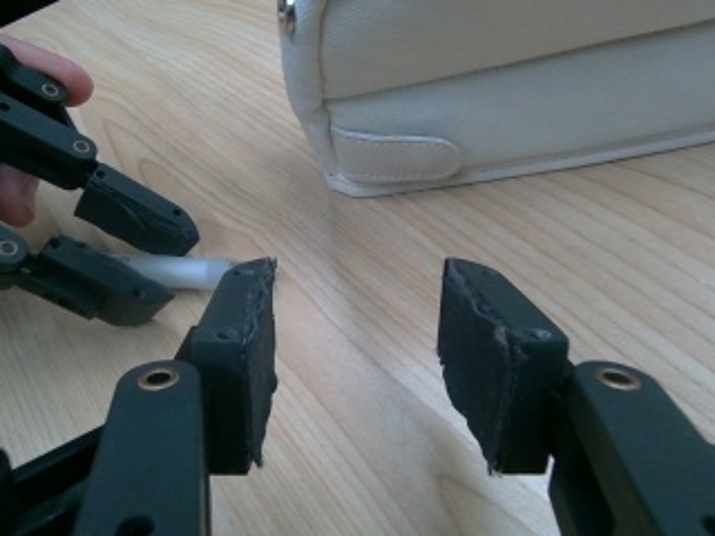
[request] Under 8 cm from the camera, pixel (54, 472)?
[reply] Yes
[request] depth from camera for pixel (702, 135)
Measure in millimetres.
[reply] Around 174 mm.
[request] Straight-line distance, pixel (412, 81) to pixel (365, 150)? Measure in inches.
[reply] It's about 1.1 in.
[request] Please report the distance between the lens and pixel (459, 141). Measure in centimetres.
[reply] I'd estimate 15.8 cm.
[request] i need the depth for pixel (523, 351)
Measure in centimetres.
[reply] About 7.2 cm.
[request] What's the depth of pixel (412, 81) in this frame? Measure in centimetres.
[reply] Somewhere near 13.7 cm.
